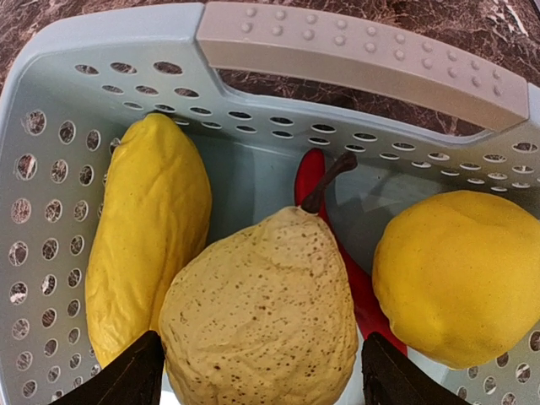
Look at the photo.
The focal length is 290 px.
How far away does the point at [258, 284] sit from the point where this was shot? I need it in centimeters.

It's 7.0cm away.

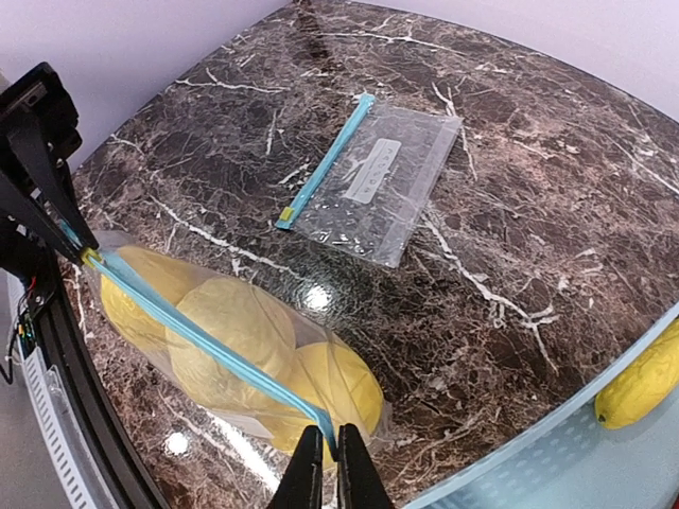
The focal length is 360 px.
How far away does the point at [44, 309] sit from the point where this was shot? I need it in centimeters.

It's 40.0cm away.

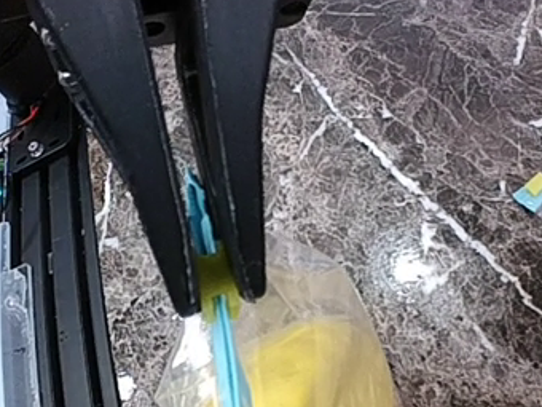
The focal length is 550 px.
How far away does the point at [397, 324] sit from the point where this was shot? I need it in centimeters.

It's 28.0cm away.

